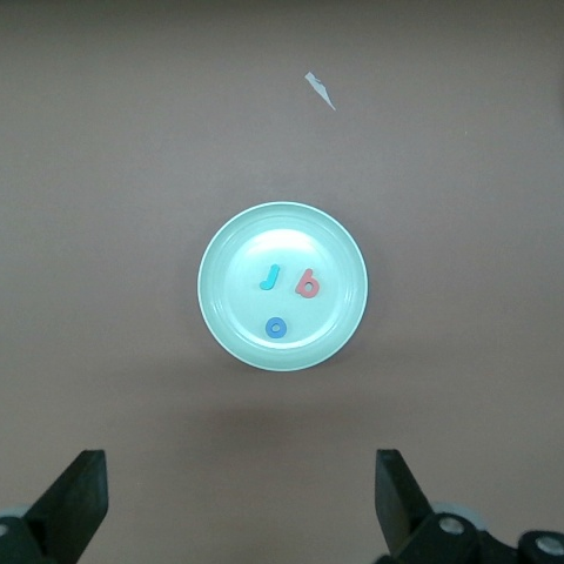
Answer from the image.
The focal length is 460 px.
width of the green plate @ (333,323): 19.7 cm
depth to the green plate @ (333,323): 54.9 cm
